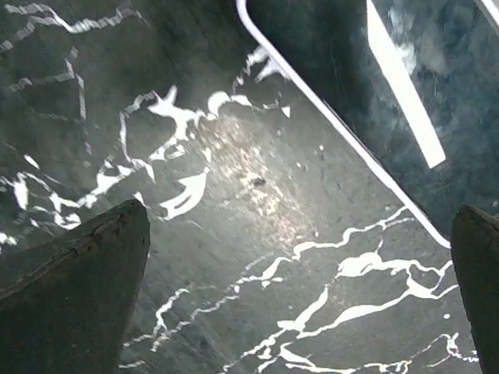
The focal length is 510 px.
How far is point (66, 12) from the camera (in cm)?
18.9
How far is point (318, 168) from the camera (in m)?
0.222
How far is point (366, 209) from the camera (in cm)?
23.1
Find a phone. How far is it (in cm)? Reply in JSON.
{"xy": [367, 11], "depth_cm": 18.7}
